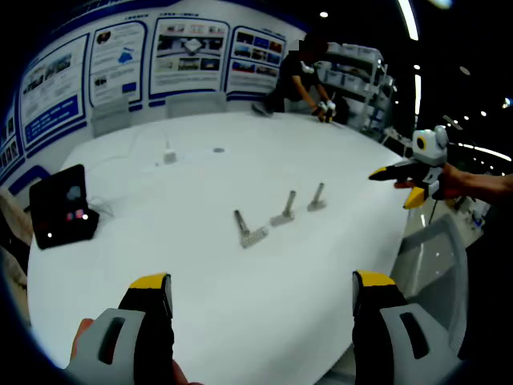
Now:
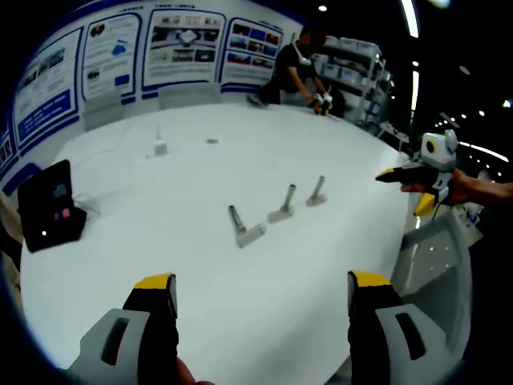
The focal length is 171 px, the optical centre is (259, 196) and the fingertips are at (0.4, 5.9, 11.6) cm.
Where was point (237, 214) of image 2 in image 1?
[242, 218]
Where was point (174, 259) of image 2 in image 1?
[180, 260]
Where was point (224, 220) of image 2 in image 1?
[228, 224]
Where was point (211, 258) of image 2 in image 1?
[216, 259]
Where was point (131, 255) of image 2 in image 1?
[139, 255]
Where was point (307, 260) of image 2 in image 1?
[306, 260]
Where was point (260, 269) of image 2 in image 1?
[262, 269]
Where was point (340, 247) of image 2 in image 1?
[339, 249]
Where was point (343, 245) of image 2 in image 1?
[342, 246]
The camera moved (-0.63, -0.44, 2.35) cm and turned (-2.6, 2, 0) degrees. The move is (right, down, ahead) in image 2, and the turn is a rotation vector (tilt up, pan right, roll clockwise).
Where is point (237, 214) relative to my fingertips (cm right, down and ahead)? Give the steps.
Match in image 1: (242, 218)
Lens distortion: small
Without the rotation = (242, 218) rotated by (2.6, -2, 0) degrees = (236, 210)
Shift in y = 210 − 214 = -4 px, too small to triangulate
Estimated depth ≈ 30.1 cm
Right of the camera = (x − centre x) × depth / focal length = (237 − 259) × 30.1 / 171 = -3.9 cm
Down from the camera = (y − centre y) × depth / focal length = (214 − 196) × 30.1 / 171 = 3.2 cm
From the fingertips = (right, down, depth) − fingertips = (-3.9, 3.2, 30.1) − (0.4, 5.9, 11.6) = (-4.3, -2.7, 18.5) cm
Between the fingers? no
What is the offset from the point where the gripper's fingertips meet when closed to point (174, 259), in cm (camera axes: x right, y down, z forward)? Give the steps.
Match in image 1: (180, 260)
Lens distortion: too large to triangulate
Estimated depth ≈ 21.1 cm
Right of the camera ≈ -12.2 cm
Down from the camera ≈ 9.0 cm
From the fingertips = (right, down, depth) − fingertips = (-12.2, 9.0, 21.1) − (0.4, 5.9, 11.6) = (-12.6, 3.1, 9.5) cm
Between the fingers? no
